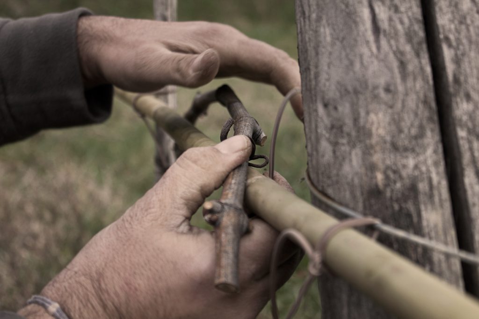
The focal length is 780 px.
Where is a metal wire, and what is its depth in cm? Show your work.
Location: (277, 127)
Opposite edges: (269, 176), (293, 87)
Size in the image = √((293 − 269)² + (176 − 87)²) = 92 px
True size ≈ 5.5 cm
Distance from the camera = focal length × true size ÷ size in the image = 780 × 5.5 ÷ 92 = 46.6 cm
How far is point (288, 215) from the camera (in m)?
0.388
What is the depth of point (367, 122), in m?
0.381
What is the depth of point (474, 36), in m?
0.383
